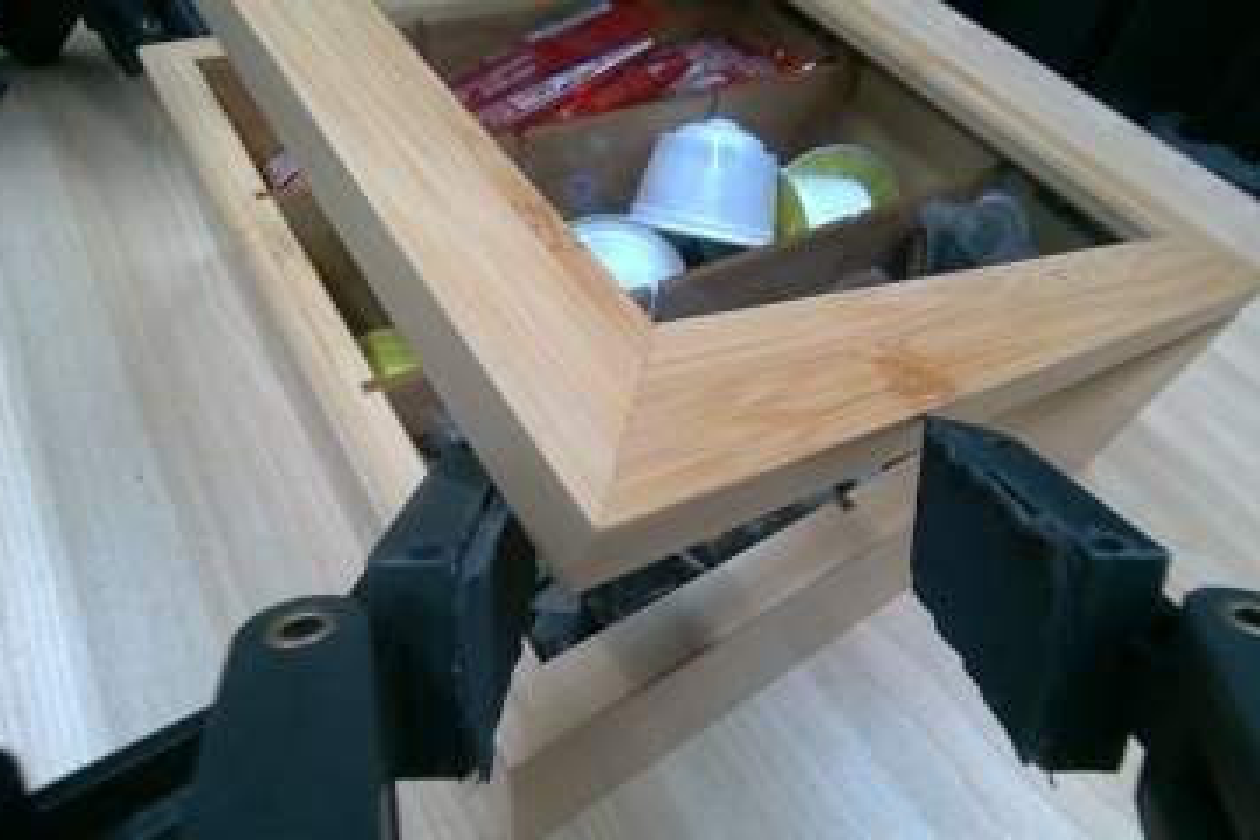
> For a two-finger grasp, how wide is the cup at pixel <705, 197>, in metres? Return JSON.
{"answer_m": 0.04}
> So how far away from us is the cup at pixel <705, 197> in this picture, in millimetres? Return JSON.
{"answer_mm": 224}
